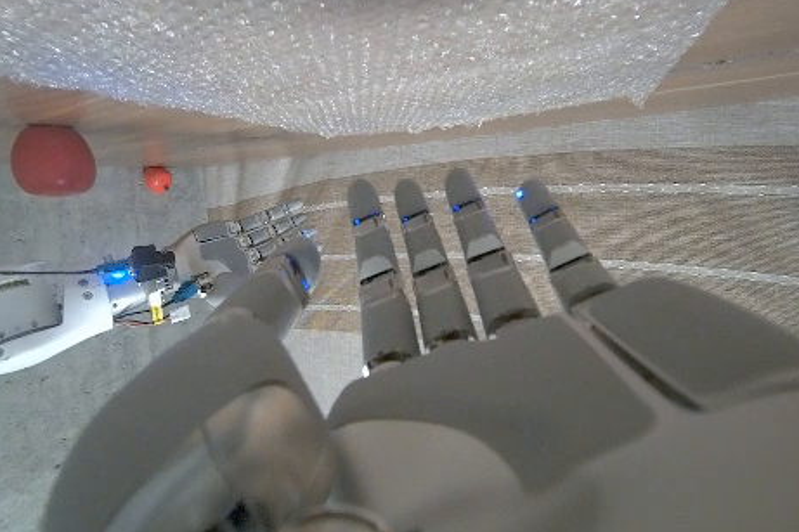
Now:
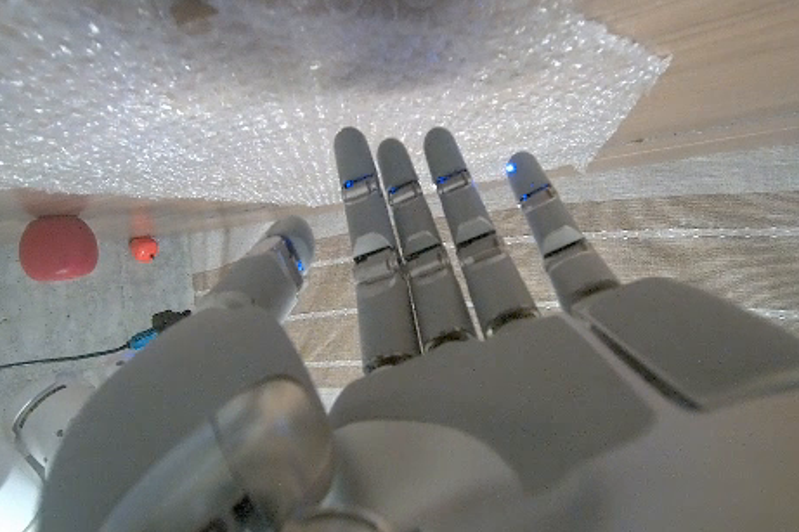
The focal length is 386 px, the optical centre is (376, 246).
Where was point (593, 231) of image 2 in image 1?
[638, 182]
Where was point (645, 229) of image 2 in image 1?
[701, 183]
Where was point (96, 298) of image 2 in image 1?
[110, 226]
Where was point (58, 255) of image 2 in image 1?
[51, 168]
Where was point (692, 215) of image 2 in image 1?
[760, 170]
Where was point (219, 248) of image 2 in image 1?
[234, 184]
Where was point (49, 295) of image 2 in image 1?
[63, 218]
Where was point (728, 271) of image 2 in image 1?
[794, 236]
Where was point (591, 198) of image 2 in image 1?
[641, 145]
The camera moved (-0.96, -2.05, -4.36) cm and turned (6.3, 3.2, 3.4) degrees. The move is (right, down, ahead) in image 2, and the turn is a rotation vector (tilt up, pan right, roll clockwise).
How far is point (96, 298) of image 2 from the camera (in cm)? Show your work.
In image 1: (110, 226)
Lens distortion: small
Without the rotation = (110, 226) rotated by (-6.3, -3.2, -3.4) degrees = (77, 286)
Disparity in x = 77 - 96 = -19 px
Pixels from centre = 77 - 376 = -299 px
Depth = (focal length · move right - pixels from centre · move ahead) / disparity = (386 · (-0.96) - (-299) · (-4.36)) / (-19) = (-370.56 - 1303.64) / (-19) = -1674.2 / (-19) = 88.1 cm
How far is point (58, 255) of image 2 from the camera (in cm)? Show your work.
In image 1: (51, 168)
Lens distortion: small
Without the rotation = (51, 168) rotated by (-6.3, -3.2, -3.4) degrees = (14, 229)
Disparity in x = 14 - 58 = -44 px
Pixels from centre = 14 - 376 = -362 px
Depth = (focal length · move right - pixels from centre · move ahead) / disparity = (386 · (-0.96) - (-362) · (-4.36)) / (-44) = (-370.56 - 1578.32) / (-44) = -1948.88 / (-44) = 44.3 cm
